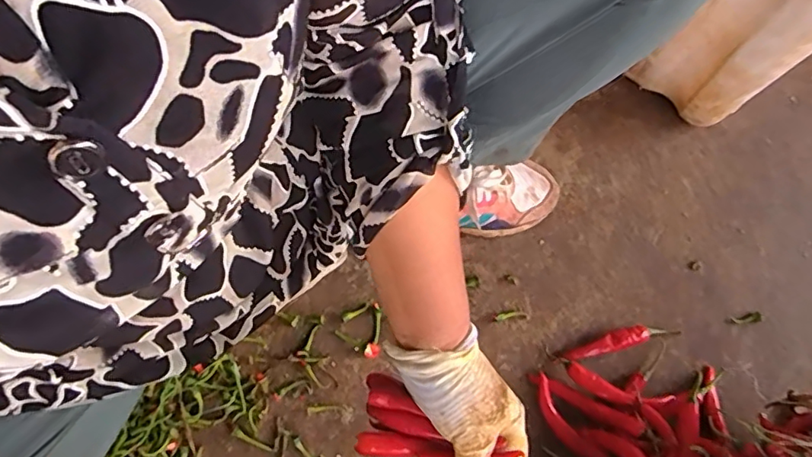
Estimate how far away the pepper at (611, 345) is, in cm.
57.6
